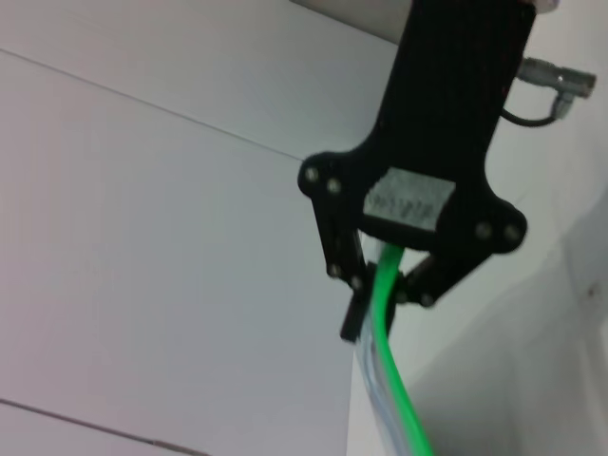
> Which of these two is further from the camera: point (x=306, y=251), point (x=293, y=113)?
Point (x=293, y=113) sits farther back.
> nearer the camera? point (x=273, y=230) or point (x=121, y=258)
Point (x=121, y=258) is the nearer one.
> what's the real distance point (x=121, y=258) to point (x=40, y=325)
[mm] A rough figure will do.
Approximately 100 mm.
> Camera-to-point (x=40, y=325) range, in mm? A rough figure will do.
It's about 491 mm away.
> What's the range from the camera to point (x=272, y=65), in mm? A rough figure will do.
Close to 863 mm.
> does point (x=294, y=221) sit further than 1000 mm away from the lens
nope
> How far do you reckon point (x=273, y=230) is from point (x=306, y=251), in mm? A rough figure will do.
approx 45 mm
